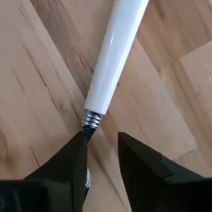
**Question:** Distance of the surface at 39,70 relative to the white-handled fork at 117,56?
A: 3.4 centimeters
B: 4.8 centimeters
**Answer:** B

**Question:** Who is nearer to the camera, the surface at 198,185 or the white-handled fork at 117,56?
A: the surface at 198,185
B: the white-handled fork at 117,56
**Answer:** A

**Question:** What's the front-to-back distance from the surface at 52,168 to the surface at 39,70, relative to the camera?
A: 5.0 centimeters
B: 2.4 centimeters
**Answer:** A

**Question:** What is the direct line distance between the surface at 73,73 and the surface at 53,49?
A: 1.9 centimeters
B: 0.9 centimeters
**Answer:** A

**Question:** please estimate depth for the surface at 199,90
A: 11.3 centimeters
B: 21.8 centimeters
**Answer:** A

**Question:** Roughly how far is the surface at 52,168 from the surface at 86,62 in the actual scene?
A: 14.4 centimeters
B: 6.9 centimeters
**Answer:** B

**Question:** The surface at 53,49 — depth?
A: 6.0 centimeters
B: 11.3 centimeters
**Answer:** B

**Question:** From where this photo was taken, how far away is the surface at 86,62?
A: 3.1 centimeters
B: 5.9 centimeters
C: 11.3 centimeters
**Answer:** C

